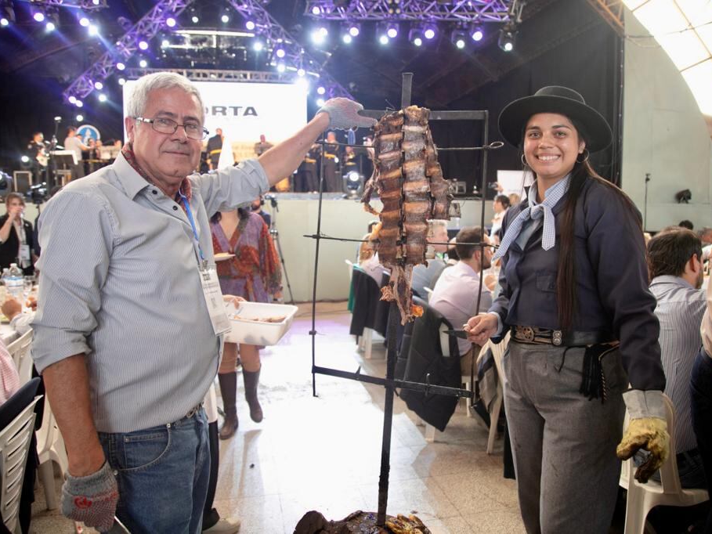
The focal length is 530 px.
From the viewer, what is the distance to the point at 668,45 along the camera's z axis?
946cm

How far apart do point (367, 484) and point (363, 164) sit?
11.9 m

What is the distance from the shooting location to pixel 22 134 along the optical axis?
13683 millimetres

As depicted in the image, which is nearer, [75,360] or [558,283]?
[75,360]

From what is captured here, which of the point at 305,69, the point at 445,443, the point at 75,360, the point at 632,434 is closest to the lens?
the point at 75,360

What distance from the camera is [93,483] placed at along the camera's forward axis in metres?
1.15

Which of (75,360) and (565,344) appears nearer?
(75,360)

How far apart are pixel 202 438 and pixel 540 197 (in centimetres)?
127

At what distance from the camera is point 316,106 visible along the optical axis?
14500mm

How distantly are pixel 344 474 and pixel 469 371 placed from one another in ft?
3.40

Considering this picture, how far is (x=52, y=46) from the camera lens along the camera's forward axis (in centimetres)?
1345

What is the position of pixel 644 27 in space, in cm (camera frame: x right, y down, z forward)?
(519, -432, 945)

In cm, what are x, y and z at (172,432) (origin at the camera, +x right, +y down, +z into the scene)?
(-45, 41, 130)

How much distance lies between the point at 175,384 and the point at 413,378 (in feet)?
6.97

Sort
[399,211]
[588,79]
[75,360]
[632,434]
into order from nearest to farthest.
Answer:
[75,360] → [632,434] → [399,211] → [588,79]

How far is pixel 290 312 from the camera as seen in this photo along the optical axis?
3067mm

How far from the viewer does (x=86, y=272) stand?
1128 mm

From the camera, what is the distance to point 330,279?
857cm

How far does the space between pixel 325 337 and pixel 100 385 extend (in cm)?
493

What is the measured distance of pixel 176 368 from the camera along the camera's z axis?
49.8 inches

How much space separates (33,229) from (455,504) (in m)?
6.82

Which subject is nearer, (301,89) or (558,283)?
(558,283)

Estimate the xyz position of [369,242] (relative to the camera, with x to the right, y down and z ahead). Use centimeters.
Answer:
(4, -8, 167)
